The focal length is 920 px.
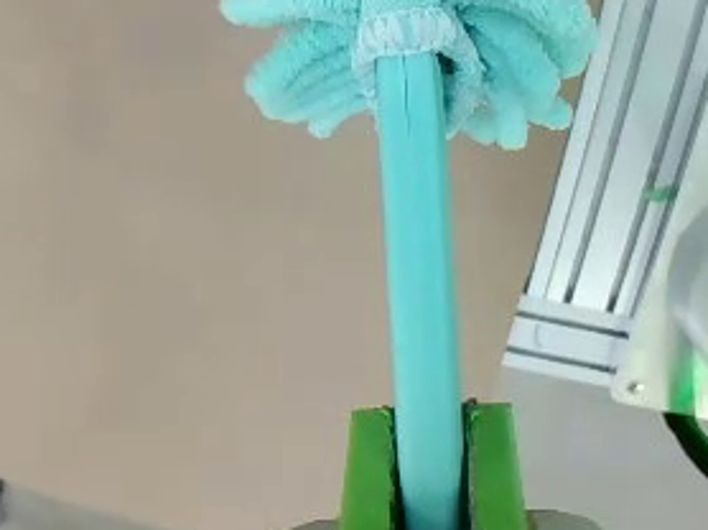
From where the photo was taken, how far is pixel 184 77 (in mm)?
424

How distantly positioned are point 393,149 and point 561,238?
472 mm

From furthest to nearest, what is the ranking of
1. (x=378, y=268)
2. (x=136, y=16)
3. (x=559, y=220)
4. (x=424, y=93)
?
(x=559, y=220), (x=378, y=268), (x=136, y=16), (x=424, y=93)

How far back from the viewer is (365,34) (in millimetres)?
126

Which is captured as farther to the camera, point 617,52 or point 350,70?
point 617,52

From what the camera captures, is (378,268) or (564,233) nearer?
(378,268)

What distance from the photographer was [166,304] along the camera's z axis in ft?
1.599

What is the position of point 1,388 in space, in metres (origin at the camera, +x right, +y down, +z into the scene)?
(-0.217, 0.078, 0.540)

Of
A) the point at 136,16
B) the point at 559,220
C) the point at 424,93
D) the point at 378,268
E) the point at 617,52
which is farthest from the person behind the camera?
the point at 559,220

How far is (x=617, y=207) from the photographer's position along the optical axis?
1.854 feet

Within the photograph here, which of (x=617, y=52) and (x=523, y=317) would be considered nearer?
(x=617, y=52)

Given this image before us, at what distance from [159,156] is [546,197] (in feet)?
0.617

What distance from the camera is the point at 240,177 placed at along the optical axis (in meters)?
0.444

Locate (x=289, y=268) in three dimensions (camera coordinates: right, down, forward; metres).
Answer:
(-0.033, 0.002, 0.464)

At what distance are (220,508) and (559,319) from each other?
0.829ft

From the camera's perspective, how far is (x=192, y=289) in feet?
1.575

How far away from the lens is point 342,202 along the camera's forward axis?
441mm

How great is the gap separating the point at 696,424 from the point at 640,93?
0.793ft

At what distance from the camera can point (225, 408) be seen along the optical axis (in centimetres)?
51.5

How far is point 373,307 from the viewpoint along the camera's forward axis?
0.467 m

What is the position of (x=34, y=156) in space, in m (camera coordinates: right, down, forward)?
(-0.166, -0.054, 0.458)

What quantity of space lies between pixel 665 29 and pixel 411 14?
437 millimetres

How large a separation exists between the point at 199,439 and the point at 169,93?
0.209 metres
